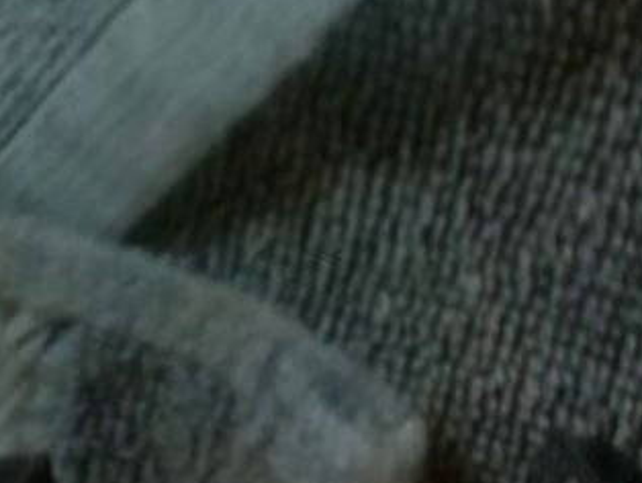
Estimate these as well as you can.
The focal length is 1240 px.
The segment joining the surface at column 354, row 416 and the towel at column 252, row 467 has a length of 13 millimeters.
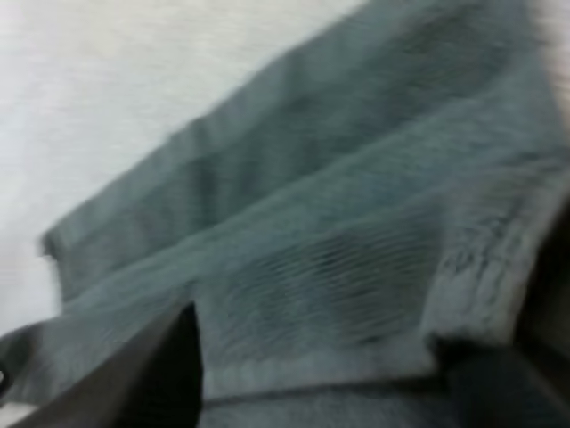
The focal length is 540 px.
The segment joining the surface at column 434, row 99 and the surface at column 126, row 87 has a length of 178 millimeters.
